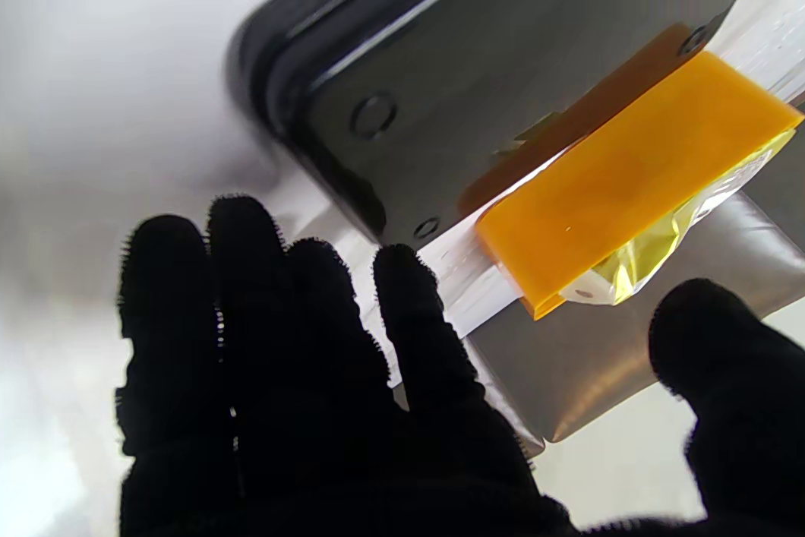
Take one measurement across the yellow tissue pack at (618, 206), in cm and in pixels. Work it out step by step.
Actual size ≈ 15.5 cm
Endpoints: (516, 283), (769, 94)
Size in the image = √((769 − 516)² + (283 − 94)²) = 316 px
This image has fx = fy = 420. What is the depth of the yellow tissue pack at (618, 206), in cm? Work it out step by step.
Distance = focal length × actual size ÷ size in the image = 420 × 15.5 ÷ 316 = 20.6 cm
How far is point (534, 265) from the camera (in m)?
0.22
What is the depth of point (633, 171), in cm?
21.3
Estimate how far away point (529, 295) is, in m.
0.22
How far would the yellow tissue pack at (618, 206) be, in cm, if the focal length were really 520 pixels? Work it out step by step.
Distance = focal length × actual size ÷ size in the image = 520 × 15.5 ÷ 316 = 25.5 cm
